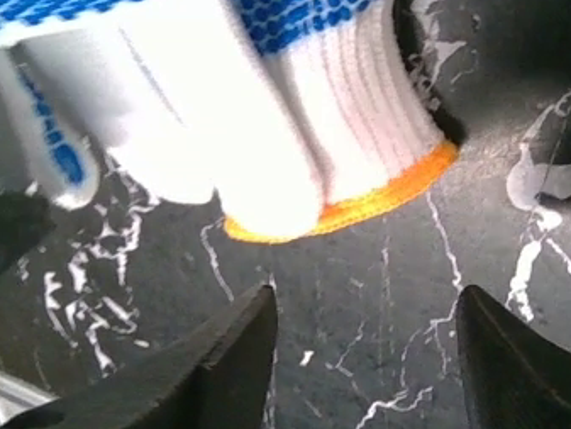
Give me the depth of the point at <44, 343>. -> The camera is 0.312 m from the point at <44, 343>.
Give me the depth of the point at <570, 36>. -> The camera is 0.133 m from the point at <570, 36>.
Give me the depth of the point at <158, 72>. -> The camera is 0.162 m from the point at <158, 72>.
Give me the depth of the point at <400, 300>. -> The camera is 0.194 m from the point at <400, 300>.
